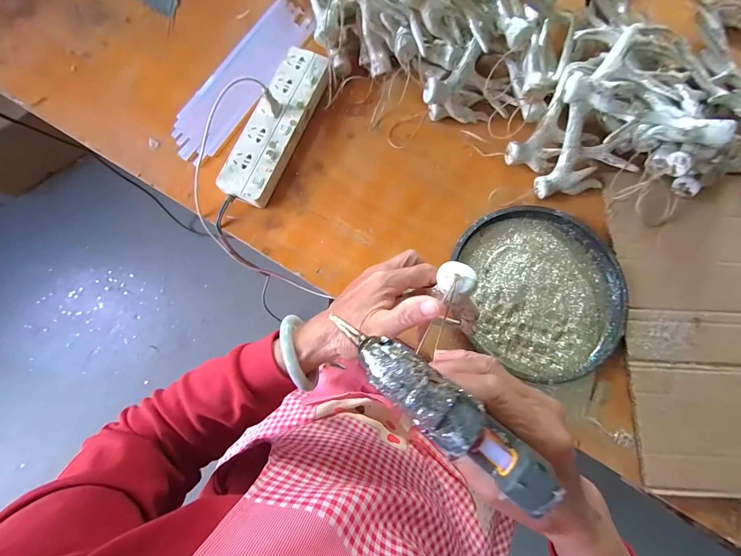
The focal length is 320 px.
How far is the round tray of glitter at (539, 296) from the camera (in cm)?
42.8
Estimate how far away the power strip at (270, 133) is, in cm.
46.7
